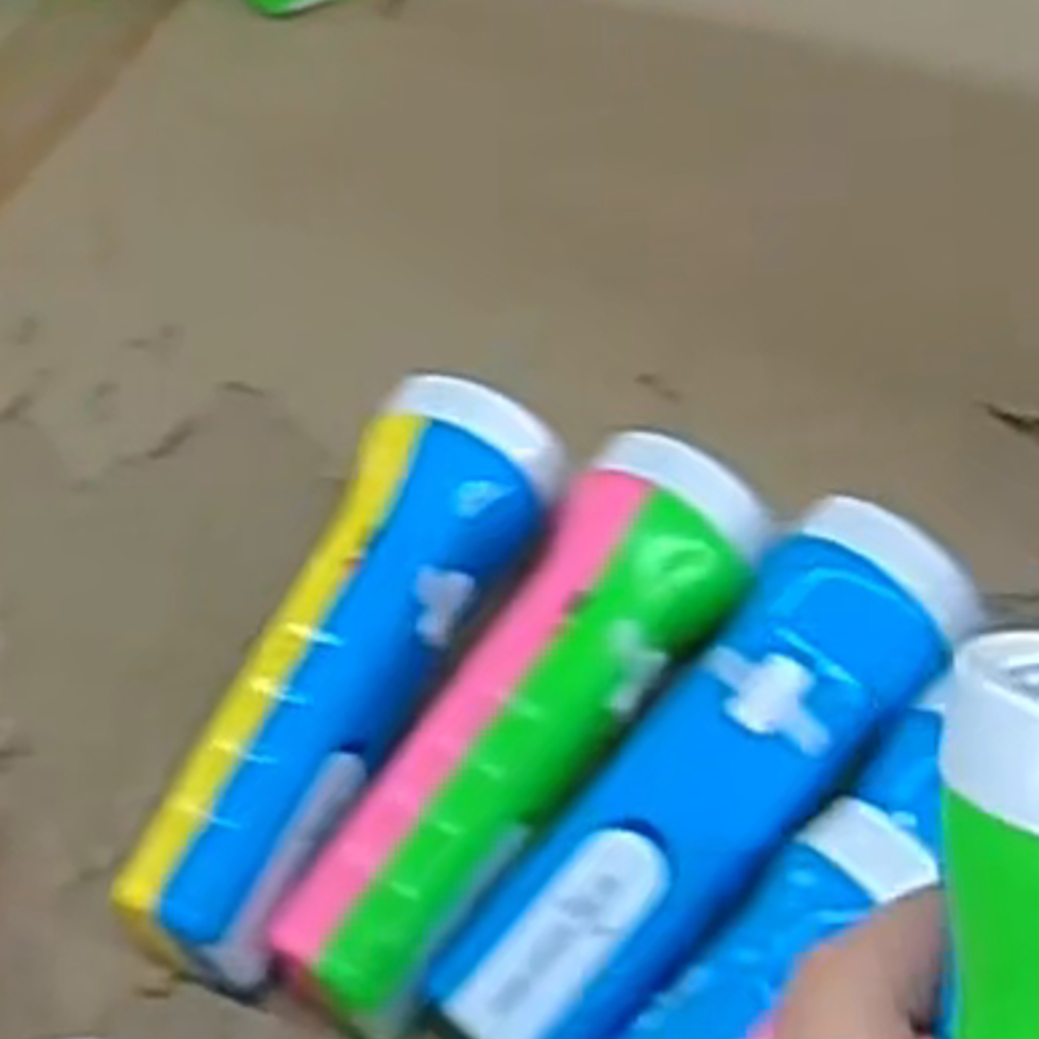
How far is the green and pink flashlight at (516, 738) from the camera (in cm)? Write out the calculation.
Opposite edges: (714, 461), (311, 1001)
Real span ≈ 17.0 cm
Span in the image = √((714 - 311)² + (1001 - 461)²) = 674 px
Focal length ≈ 1920 px
Distance from the camera = focal length · real span / span in the image = 1920 · 17.0 / 674 = 48.4 cm
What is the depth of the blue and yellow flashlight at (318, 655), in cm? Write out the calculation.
Opposite edges: (505, 394), (182, 966)
Real span ≈ 17.1 cm
Span in the image = √((505 - 182)² + (966 - 394)²) = 657 px
Distance from the camera = focal length · real span / span in the image = 1920 · 17.1 / 657 = 50.0 cm
